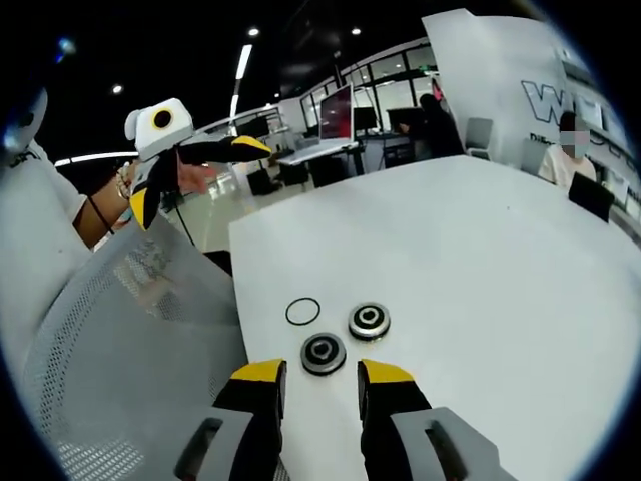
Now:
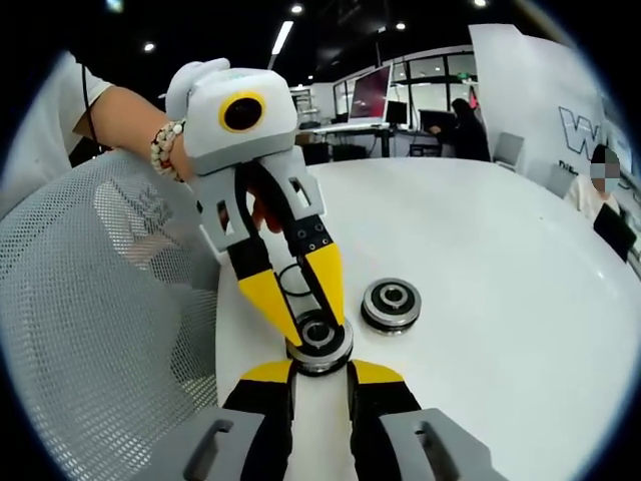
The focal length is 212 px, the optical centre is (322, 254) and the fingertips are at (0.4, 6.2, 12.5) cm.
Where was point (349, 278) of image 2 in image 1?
[335, 304]
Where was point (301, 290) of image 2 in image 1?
[305, 319]
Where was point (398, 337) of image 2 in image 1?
[378, 342]
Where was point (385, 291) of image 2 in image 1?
[362, 313]
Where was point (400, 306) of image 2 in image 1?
[374, 322]
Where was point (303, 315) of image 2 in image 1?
[310, 338]
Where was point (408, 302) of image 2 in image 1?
[379, 318]
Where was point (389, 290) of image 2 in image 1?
[365, 312]
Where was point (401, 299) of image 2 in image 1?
[374, 317]
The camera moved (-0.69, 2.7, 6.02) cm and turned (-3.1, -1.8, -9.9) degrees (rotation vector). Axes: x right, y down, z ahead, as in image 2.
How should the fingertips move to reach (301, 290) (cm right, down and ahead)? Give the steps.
In image 1: (305, 319)
Lens distortion: too large to triangulate
Estimated depth ≈ 17.7 cm
Right of the camera = (x - centre x) · depth / focal length = (301 - 322) · 17.7 / 212 = -1.8 cm
Down from the camera = (y - centre y) · depth / focal length = (290 - 254) · 17.7 / 212 = 3.0 cm
From the fingertips = (right, down, depth) - fingertips = (-1.8, 3.0, 17.7) - (0.4, 6.2, 12.5) = (-2.2, -3.2, 5.2) cm
Would closing now pinch that exact spot? no
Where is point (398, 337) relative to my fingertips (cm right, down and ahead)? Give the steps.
In image 1: (378, 342)
Lens distortion: too large to triangulate
Estimated depth ≈ 13.2 cm
Right of the camera ≈ 5.2 cm
Down from the camera ≈ 5.7 cm
From the fingertips = (right, down, depth) - fingertips = (5.2, 5.7, 13.2) - (0.4, 6.2, 12.5) = (4.8, -0.5, 0.7) cm
Would closing now pinch that exact spot? maybe
